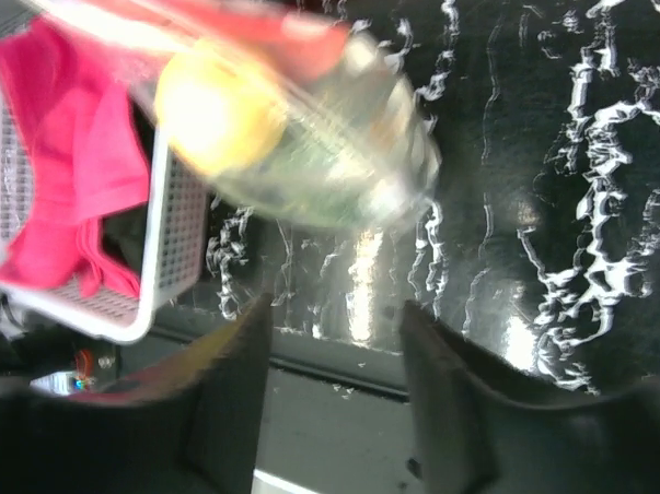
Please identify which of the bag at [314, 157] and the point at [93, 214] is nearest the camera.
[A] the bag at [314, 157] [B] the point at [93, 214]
[A]
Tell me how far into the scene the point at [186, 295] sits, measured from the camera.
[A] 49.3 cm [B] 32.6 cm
[A]
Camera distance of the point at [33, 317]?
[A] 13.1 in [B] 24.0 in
[B]
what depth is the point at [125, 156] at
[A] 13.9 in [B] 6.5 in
[A]
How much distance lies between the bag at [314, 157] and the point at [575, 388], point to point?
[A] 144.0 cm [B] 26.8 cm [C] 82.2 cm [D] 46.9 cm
[B]
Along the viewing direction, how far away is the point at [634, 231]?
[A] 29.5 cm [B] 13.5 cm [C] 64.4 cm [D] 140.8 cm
[A]
